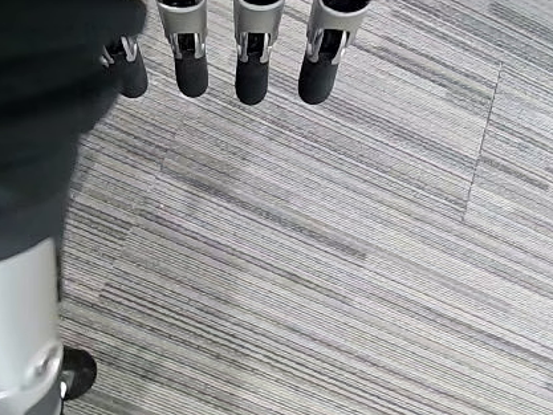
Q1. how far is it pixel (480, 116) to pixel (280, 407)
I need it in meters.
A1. Close to 0.569 meters.

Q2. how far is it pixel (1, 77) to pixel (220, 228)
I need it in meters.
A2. Close to 0.543 meters.

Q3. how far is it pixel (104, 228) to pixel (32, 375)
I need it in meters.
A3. Close to 0.465 meters.

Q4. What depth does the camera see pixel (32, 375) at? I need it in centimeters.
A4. About 10.8 centimeters from the camera.

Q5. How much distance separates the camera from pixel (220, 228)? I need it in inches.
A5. 23.1 inches, roughly.

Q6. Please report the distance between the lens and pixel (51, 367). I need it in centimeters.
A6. The depth is 12.2 centimeters.

